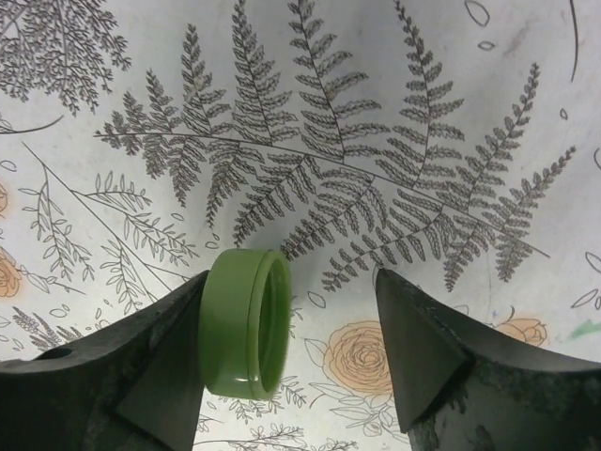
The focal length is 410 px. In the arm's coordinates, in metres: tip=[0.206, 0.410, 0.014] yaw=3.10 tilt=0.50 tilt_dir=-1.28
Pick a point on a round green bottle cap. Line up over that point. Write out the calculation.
Round green bottle cap: at (244, 309)
Where the gripper would land: (301, 270)
Error right in the image ≈ -0.009 m
Error up in the image ≈ 0.008 m (measured in the arm's xy plane; from this camera angle, the point appears below the landing spot)
Image right, in the arm's axes = (cos(yaw), sin(yaw)) = (cos(3.10), sin(3.10)) = (-0.999, 0.042)
Image up, in the arm's axes = (-sin(yaw), cos(yaw)) = (-0.042, -0.999)
Move = error right × image right + error up × image up = -0.009 × (-0.999, 0.042) + 0.008 × (-0.042, -0.999) = (0.009, -0.008) m
New position = tip + move = (0.206, 0.410) + (0.009, -0.008) = (0.215, 0.402) m
Distance to move = √(0.009² + (-0.008)²) = 0.012 m
Already lined up (within 0.02 m)? 0.012 < 0.02, so yes
